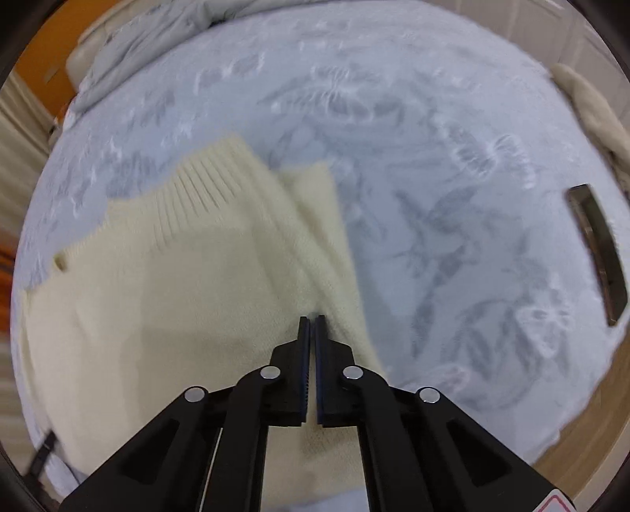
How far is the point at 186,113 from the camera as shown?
0.794 ft

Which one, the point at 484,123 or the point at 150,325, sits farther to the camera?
the point at 484,123

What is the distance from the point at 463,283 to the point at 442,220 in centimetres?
5.2

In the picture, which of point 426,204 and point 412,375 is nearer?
point 412,375

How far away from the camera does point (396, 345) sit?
15.0 centimetres

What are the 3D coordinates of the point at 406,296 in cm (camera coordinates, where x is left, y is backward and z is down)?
(-6.0, -15.9, 2.2)

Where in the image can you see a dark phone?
(598, 252)

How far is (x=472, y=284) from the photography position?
6.14 inches

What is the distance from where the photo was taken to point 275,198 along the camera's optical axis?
6.13 inches

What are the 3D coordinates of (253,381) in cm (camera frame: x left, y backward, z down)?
(2.2, -7.2, 3.9)

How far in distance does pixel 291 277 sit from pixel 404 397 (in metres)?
0.094

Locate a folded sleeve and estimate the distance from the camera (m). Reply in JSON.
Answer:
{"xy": [319, 220], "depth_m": 0.156}

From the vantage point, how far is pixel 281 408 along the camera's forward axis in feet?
0.215

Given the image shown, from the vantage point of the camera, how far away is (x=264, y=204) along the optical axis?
0.510 ft

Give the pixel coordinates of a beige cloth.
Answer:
(591, 110)

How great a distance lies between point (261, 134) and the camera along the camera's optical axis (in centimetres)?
20.2

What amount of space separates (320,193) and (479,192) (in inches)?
5.64

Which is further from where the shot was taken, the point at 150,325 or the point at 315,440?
the point at 150,325

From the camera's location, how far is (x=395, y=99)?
0.665ft

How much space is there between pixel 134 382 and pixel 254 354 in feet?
0.390
